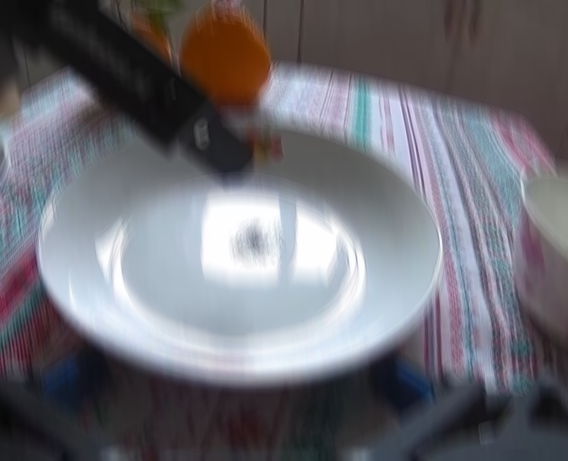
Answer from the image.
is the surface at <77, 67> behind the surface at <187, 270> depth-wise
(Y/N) N
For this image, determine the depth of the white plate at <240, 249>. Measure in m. about 0.202 m
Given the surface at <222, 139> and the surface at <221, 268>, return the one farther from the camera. the surface at <221, 268>
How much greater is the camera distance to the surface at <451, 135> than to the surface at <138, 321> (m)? about 0.207 m
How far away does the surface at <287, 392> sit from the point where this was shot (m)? about 0.143 m
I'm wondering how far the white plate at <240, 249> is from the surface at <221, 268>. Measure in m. about 0.016 m
